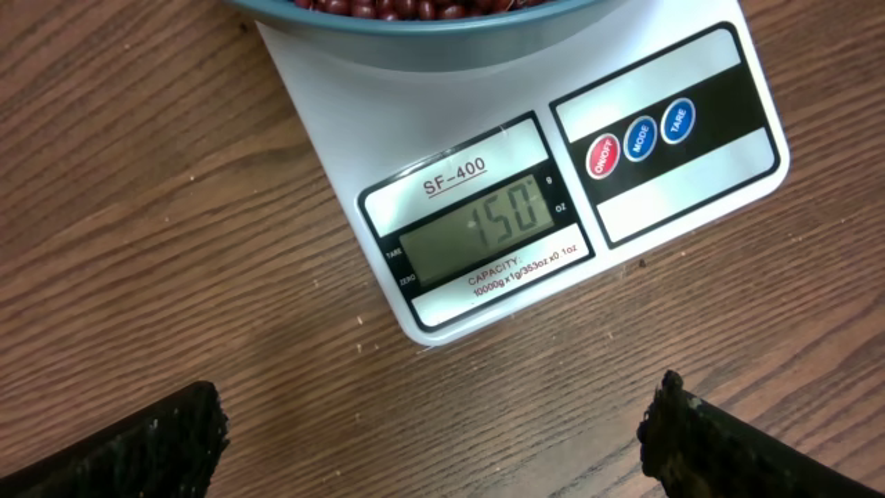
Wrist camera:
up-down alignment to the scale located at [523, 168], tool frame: up by 1 inch
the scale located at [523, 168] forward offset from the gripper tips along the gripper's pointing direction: 3 inches
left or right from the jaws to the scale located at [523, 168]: right
